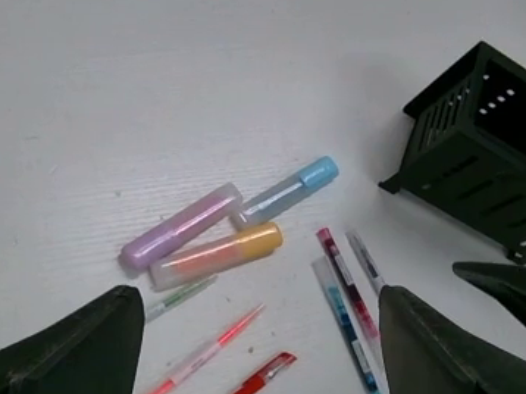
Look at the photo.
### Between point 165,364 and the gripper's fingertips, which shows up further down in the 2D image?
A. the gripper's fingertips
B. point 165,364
B. point 165,364

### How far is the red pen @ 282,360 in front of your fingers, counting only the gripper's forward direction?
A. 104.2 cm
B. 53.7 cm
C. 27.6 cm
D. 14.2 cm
D. 14.2 cm

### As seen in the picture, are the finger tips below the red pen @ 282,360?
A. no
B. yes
A. no

